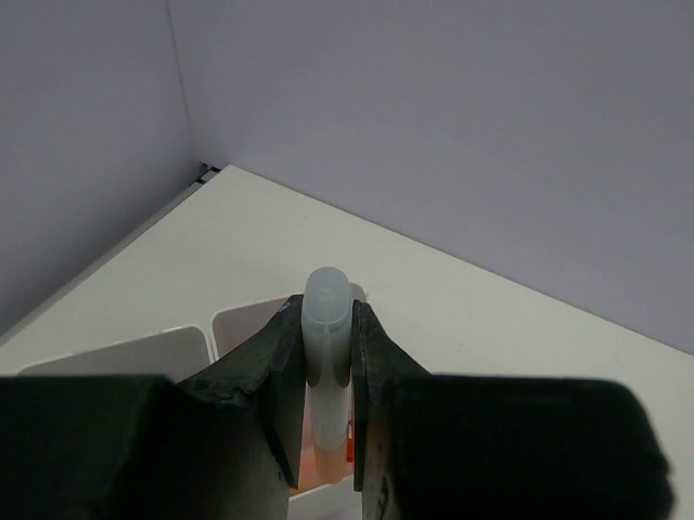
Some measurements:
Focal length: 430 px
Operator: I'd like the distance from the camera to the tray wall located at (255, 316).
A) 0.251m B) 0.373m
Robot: A
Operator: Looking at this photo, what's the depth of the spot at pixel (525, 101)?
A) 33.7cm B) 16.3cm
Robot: A
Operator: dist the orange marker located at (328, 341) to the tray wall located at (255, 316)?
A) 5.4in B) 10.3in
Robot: A
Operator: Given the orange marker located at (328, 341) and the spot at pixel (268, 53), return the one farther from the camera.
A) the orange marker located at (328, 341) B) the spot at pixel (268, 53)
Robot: B
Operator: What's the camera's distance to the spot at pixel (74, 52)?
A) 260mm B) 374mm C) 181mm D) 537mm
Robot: B
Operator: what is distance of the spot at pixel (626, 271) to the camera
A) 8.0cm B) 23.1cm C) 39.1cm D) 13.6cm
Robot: C
